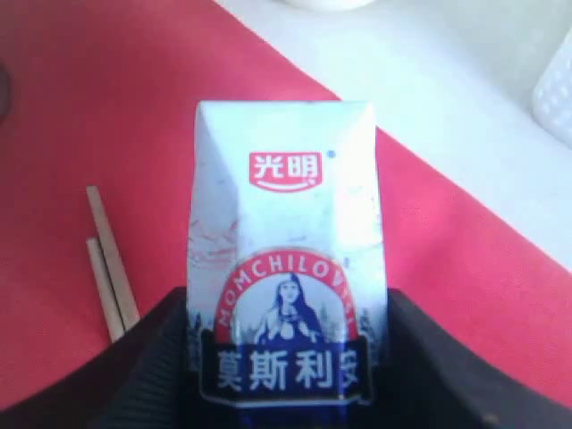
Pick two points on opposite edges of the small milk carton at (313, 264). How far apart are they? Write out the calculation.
Real span: about 4.4 cm
Edge pixels: (188, 264), (384, 264)
Span in pixels = 384 - 188 = 196 px
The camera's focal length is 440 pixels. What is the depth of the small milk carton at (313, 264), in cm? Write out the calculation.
Depth = focal length * real span / span in pixels = 440 * 4.4 / 196 = 9.9 cm
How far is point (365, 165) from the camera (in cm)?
10.5
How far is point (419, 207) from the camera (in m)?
0.194
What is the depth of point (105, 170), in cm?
19.9
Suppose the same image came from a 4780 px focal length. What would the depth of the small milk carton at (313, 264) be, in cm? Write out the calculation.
Depth = focal length * real span / span in pixels = 4780 * 4.4 / 196 = 107.3 cm
